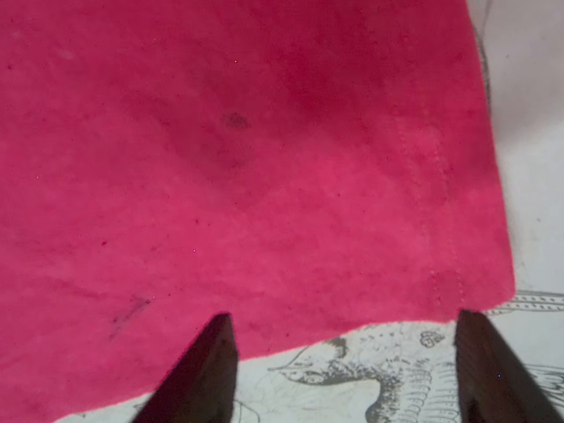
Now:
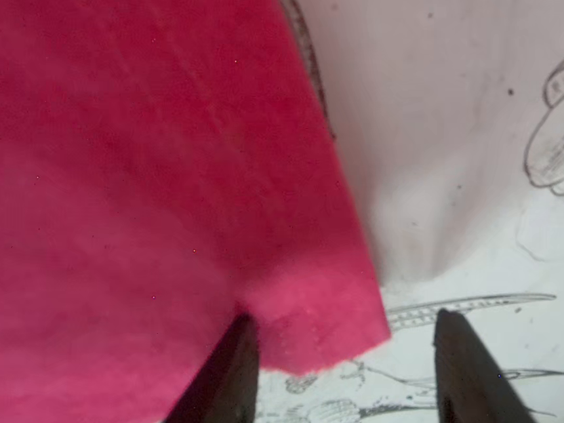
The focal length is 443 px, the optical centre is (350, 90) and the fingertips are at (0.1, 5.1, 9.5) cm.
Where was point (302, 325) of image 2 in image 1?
[450, 281]
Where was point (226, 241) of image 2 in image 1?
[414, 202]
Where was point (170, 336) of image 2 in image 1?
[357, 270]
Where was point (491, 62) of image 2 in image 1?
out of view
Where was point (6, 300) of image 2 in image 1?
[276, 219]
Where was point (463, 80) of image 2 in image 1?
out of view
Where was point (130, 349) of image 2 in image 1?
[331, 273]
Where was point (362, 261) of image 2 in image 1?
[502, 236]
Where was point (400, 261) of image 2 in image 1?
[523, 249]
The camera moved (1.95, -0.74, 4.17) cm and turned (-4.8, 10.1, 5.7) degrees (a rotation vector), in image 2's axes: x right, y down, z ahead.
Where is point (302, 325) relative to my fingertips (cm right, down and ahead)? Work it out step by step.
Same point in image 1: (450, 281)
Lens distortion: small
Corrected for the turn = (450, 281) rotated by (4.8, -10.1, -5.7) degrees = (384, 228)
Shift in y = 228 - 325 = -97 px
Pixels from centre = 228 - 90 = 138 px
Depth = (focal length · move down - pixels from centre · move ahead) / shift = (443 · (-0.74) - 138 · 4.17) / (-97) = (-327.82 - 575.46) / (-97) = -903.28 / (-97) = 9.3 cm
Right of the camera ≈ -1.0 cm
Down from the camera ≈ 4.6 cm
From the fingertips = (right, down, depth) - fingertips = (-1.0, 4.6, 9.3) - (0.1, 5.1, 9.5) = (-1.1, -0.5, -0.2) cm
Between the fingers? yes
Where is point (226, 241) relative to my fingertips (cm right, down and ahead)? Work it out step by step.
Same point in image 1: (414, 202)
Lens distortion: small
Corrected for the turn = (414, 202) rotated by (4.8, -10.1, -5.7) degrees = (344, 159)
Shift in x = 344 - 226 = 118 px
Pixels from centre = 344 - 350 = -6 px
Depth = (focal length · move right - pixels from centre · move ahead) / shift = (443 · 1.95 - (-6) · 4.17) / 118 = (863.85 - (-25.02)) / 118 = 888.87 / 118 = 7.5 cm
Right of the camera ≈ -2.1 cm
Down from the camera ≈ 2.4 cm
From the fingertips = (right, down, depth) - fingertips = (-2.1, 2.4, 7.5) - (0.1, 5.1, 9.5) = (-2.2, -2.7, -2.0) cm
Between the fingers? no
